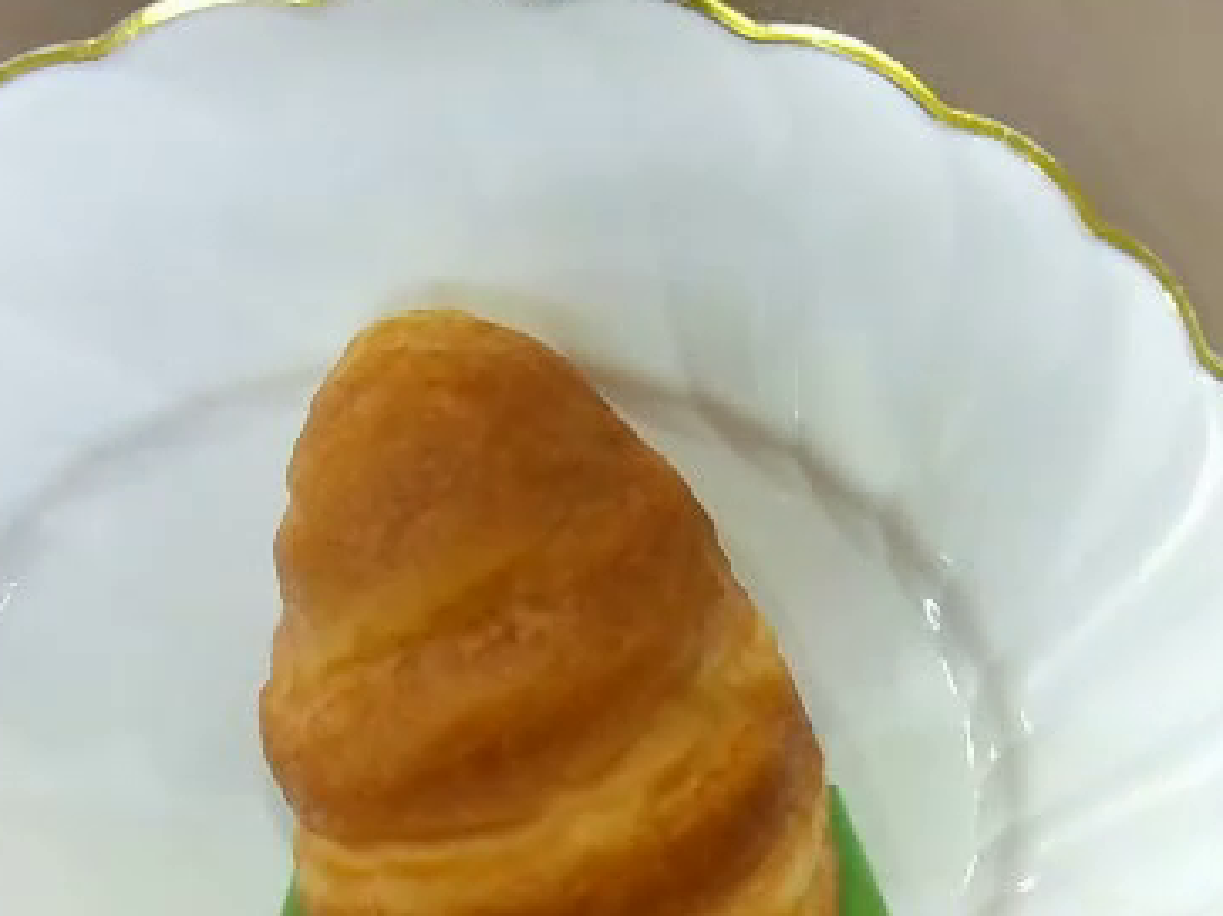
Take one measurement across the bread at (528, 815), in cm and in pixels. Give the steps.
Physical size: about 5.2 cm
Edges: (294, 861), (819, 758)
Size in the image = sqrt((819 - 294)^2 + (861 - 758)^2) = 535 px
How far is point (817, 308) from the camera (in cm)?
11.2
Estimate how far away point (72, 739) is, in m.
0.138
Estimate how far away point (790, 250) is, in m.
0.109
